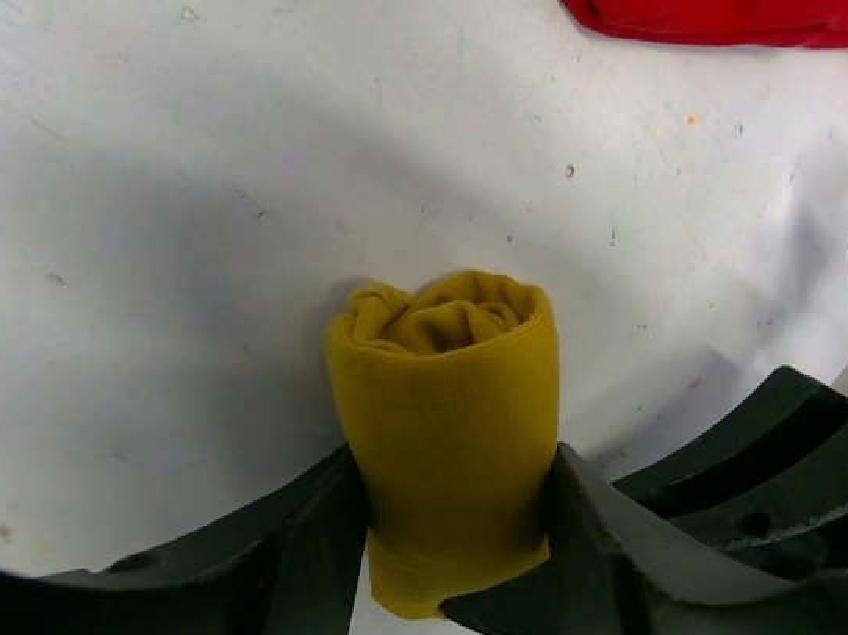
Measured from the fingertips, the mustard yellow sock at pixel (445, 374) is 4.1cm away.
